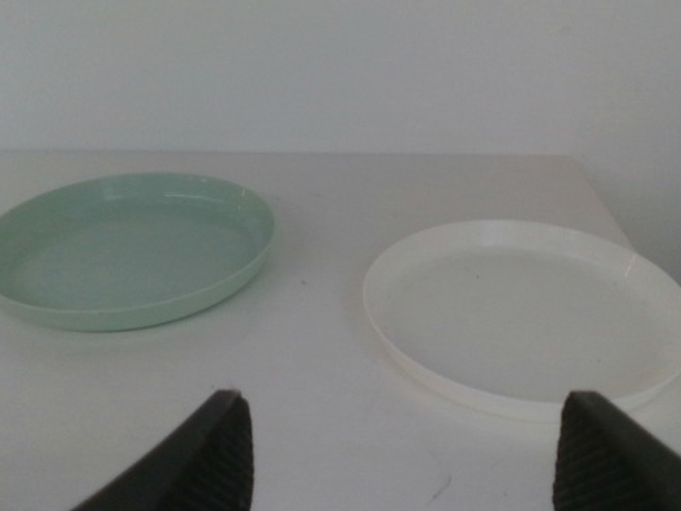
- please estimate depth for the spot at pixel <184, 41>
I need it in centimetres.
- About 58.7 cm from the camera.
- please estimate depth for the spot at pixel <169, 153>
I need it in centimetres.
- About 63.3 cm from the camera.
- please estimate depth for the spot at pixel <440, 426>
I need it in centimetres.
- About 34.0 cm from the camera.
